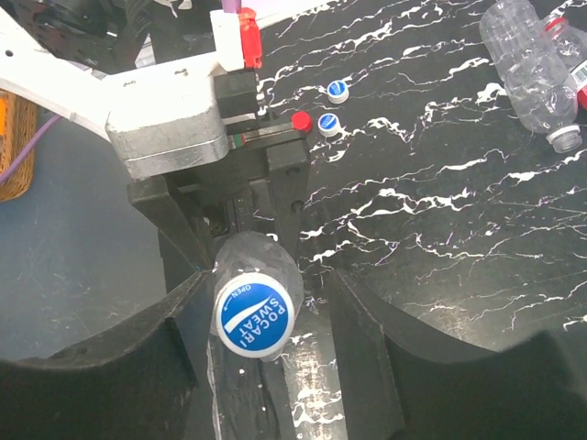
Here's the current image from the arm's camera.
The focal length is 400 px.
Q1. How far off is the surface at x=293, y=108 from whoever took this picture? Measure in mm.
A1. 610 mm

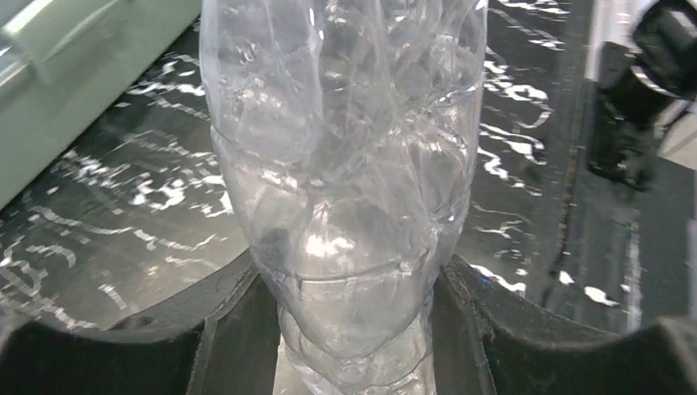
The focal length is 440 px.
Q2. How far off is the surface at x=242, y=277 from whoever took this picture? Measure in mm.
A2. 102 mm

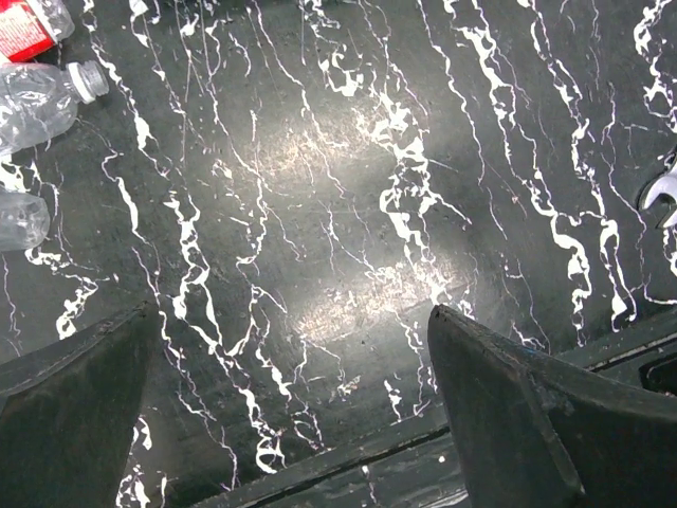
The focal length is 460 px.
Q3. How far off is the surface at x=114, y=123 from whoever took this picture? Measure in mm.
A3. 392 mm

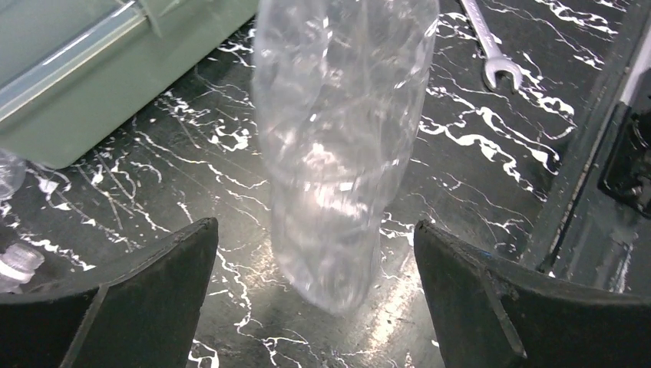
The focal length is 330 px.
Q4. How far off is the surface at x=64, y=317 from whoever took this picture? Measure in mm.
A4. 60 mm

